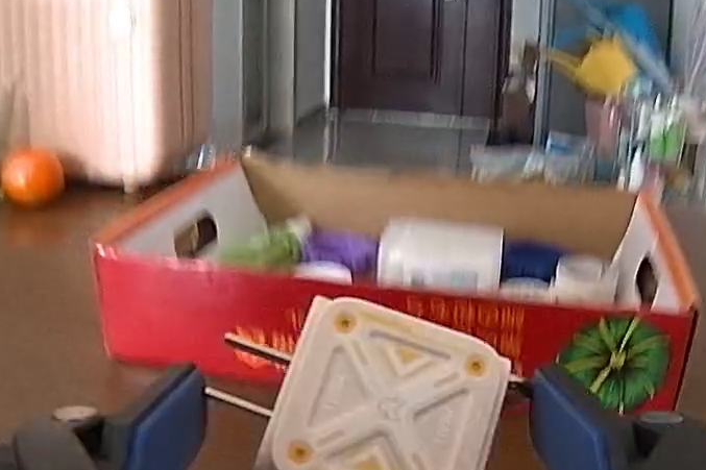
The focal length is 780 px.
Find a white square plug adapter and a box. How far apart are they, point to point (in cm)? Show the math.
White square plug adapter: at (384, 414), depth ≈ 12.9 cm
Box: at (399, 330), depth ≈ 14.0 cm
Offset across the image ≈ 1.3 cm
Depth offset = 14.0 - 12.9 = 1.1 cm
Total distance = sqrt(offset across the image^2 + depth offset^2) = sqrt(1.3^2 + 1.1^2) = 1.7 cm
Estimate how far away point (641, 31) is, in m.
2.613
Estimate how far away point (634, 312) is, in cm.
35.7
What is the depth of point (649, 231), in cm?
50.4
